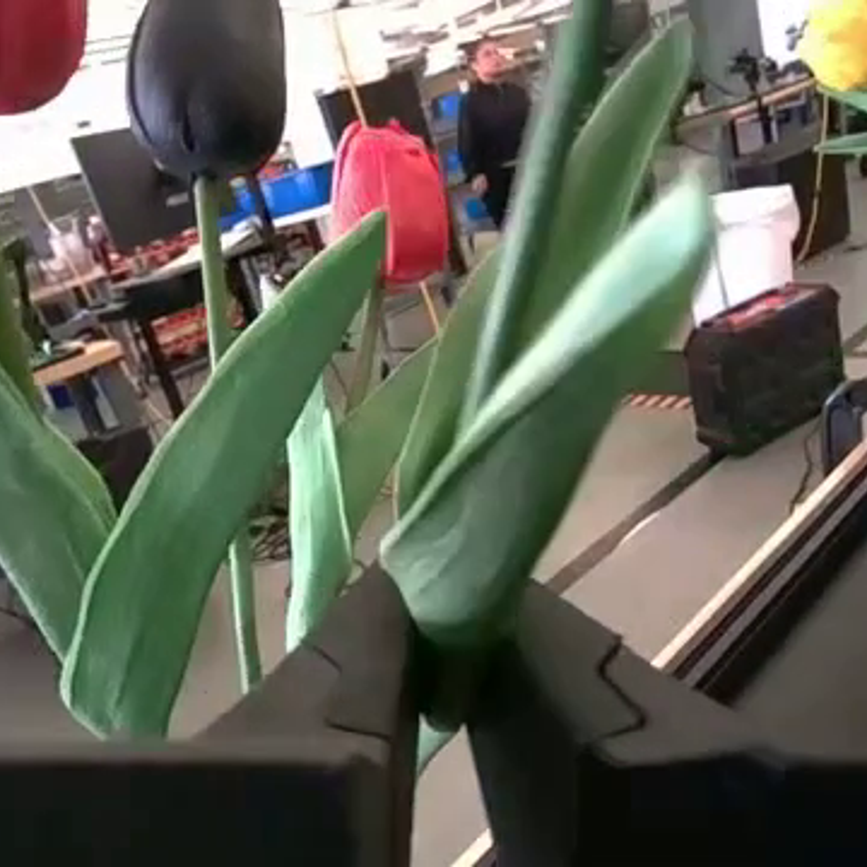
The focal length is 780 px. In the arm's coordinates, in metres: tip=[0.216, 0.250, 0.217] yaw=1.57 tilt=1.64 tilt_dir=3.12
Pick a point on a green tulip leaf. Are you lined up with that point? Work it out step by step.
Green tulip leaf: pixel (482, 543)
Going straight down, the gripper lands: below the image
Gap right in the image ~ 0.006 m
Gap up in the image ~ -0.035 m (measured in the arm's xy plane; from this camera angle, the point appears above the landing spot)
Image right, in the arm's axes = (cos(yaw), sin(yaw)) = (cos(1.57), sin(1.57)) = (0.001, 1.000)
Image up, in the arm's axes = (-sin(yaw), cos(yaw)) = (-1.000, 0.001)
Move = gap right * image right + gap up * image up = 0.006 * (0.001, 1.000) + (-0.035) * (-1.000, 0.001) = (0.035, 0.006) m
Target = tip + move = (0.216, 0.250) + (0.035, 0.006) = (0.251, 0.256) m
Distance to move = sqrt(0.035**2 + 0.006**2) = 0.036 m
Lined up (within 0.02 m)? 0.036 >= 0.02, so no
